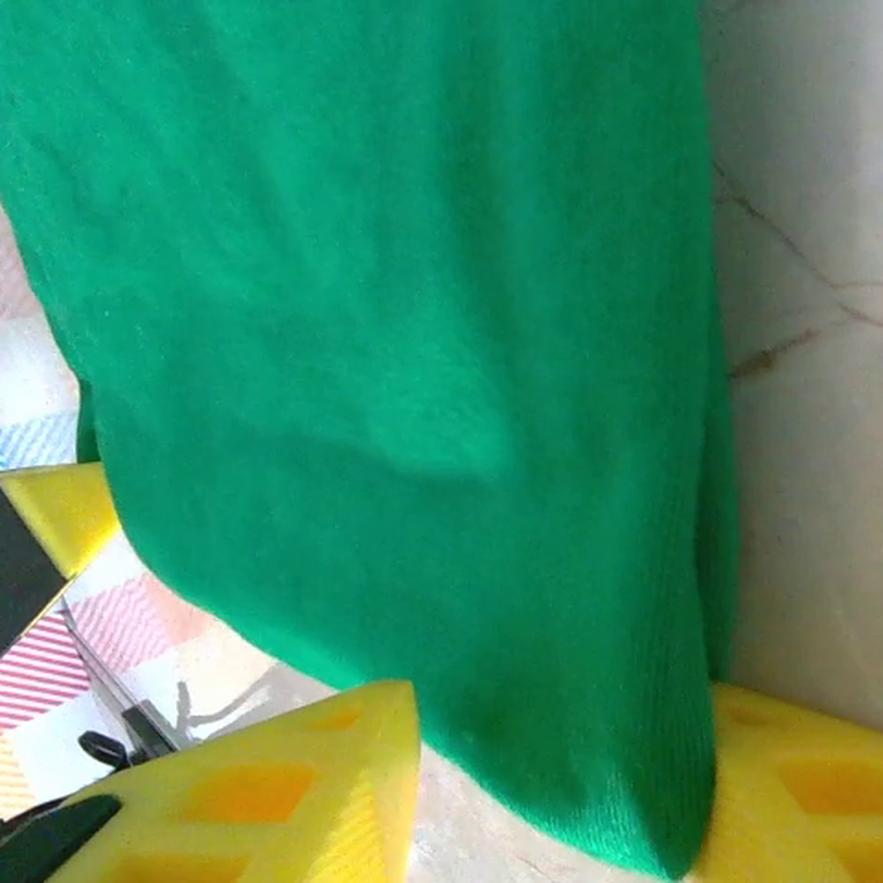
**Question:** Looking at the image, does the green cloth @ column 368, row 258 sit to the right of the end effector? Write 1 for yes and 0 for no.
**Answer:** 0

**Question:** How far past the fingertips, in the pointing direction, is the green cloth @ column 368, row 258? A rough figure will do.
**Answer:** 1 inch along the approach axis.

